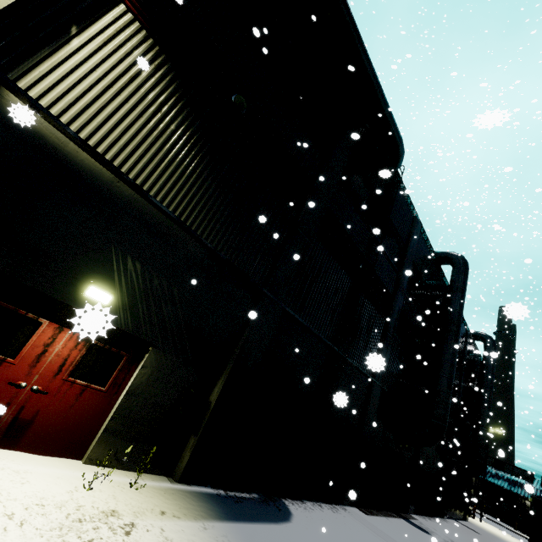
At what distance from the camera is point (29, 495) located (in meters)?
3.68

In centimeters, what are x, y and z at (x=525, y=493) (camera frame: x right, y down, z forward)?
(4751, 4150, 5059)

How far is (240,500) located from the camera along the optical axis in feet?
21.7

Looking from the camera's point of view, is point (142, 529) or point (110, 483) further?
point (110, 483)

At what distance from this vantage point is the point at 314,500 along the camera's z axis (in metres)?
9.48

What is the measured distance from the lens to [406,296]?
15.5 m

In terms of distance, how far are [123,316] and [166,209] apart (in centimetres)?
238

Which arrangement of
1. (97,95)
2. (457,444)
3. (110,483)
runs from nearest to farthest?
(110,483) → (97,95) → (457,444)

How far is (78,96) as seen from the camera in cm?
498

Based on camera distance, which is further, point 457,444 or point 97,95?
point 457,444

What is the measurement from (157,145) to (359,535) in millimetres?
12089

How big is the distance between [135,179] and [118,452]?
5.55m

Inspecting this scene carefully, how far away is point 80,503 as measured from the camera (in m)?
3.99

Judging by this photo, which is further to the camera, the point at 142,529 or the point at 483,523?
the point at 483,523

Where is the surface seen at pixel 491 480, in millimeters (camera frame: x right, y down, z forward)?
(43527, 41355, 53469)

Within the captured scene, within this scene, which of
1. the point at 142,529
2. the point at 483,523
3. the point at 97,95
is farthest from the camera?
the point at 483,523

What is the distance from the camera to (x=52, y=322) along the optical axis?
15.7 feet

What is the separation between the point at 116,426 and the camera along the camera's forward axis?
5.38m

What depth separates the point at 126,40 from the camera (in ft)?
18.2

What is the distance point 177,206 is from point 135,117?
1932 millimetres

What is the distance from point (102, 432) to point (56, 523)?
1.85m

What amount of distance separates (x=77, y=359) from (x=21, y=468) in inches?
65.1

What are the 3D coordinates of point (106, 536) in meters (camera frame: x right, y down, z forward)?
(-2.21, 3.56, 3.63)
